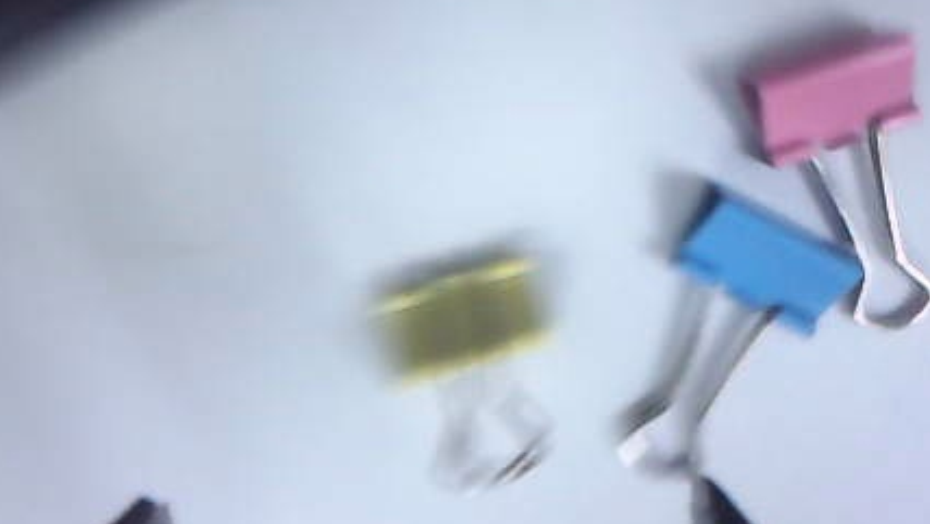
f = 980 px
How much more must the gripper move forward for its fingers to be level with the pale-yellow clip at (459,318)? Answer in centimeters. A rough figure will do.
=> 6 cm
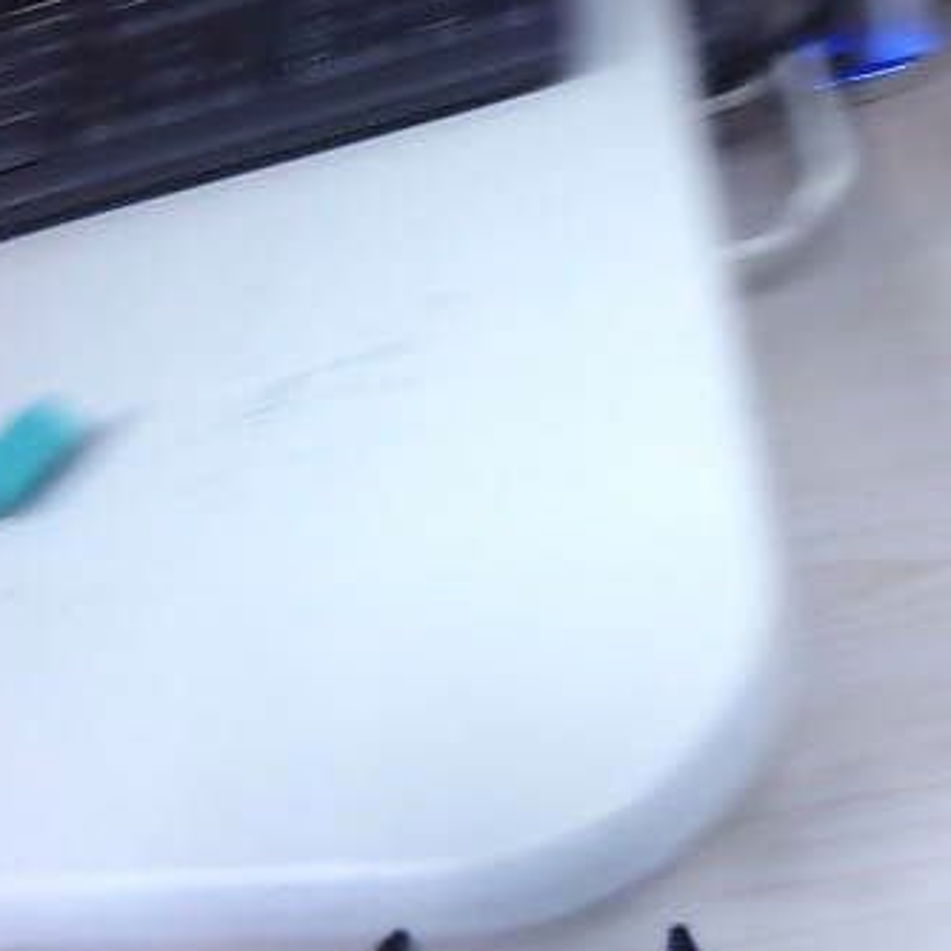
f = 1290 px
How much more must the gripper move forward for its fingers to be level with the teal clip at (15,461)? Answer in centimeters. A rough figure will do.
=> 16 cm
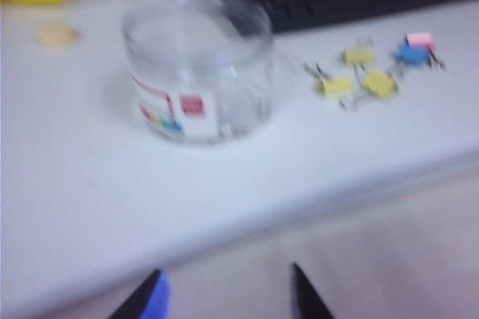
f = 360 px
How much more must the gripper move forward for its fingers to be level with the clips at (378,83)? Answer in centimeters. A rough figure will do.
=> 22 cm
